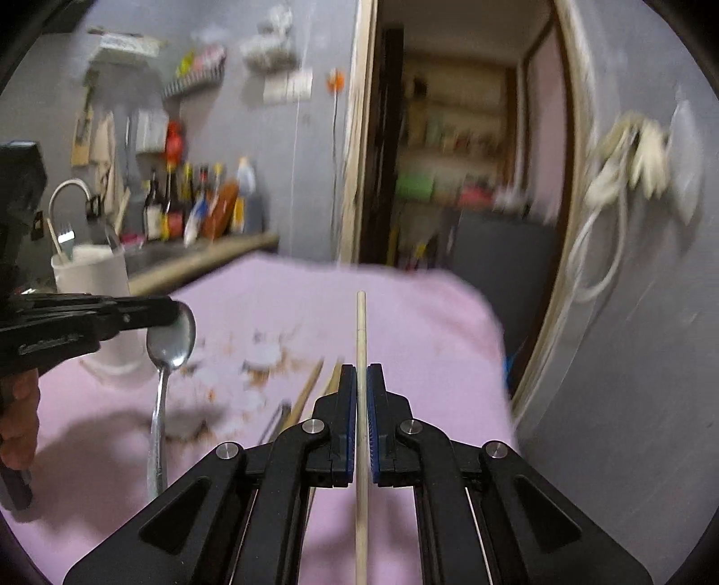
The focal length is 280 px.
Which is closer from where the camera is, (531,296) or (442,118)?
(531,296)

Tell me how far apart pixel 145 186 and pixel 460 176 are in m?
1.938

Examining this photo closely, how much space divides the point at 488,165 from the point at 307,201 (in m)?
1.599

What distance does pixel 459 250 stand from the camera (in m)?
1.077

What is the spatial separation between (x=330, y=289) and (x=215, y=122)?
0.862 meters

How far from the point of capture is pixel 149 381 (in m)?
0.209

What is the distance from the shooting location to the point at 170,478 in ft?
0.416

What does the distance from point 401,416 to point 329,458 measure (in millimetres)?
29

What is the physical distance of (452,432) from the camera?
19.2 centimetres

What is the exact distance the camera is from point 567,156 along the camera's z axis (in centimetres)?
61.3

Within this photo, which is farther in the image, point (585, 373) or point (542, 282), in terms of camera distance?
point (542, 282)

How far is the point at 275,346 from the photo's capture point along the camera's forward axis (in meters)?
0.295

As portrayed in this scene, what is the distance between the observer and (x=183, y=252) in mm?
650

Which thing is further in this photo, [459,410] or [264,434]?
[459,410]

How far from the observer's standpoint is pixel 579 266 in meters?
0.628

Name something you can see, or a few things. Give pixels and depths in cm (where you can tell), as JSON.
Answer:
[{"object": "pink cloth", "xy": [427, 324], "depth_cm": 35.2}, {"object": "metal spoon", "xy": [170, 338], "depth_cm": 15.1}, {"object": "white holder", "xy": [91, 274]}, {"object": "single wooden chopstick", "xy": [360, 360]}]

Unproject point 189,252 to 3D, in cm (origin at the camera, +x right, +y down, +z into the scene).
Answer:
(-45.0, -12.9, 63.9)

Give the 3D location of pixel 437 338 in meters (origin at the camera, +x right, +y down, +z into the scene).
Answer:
(0.098, 0.046, 0.322)
